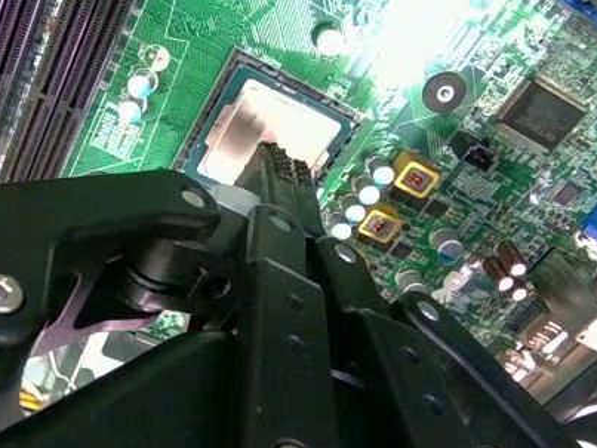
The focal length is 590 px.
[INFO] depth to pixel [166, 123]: 16.7 cm
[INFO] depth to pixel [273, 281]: 9.4 cm
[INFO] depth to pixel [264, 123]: 16.5 cm
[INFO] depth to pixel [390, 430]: 8.4 cm
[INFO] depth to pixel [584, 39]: 16.8 cm
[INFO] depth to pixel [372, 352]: 9.6 cm
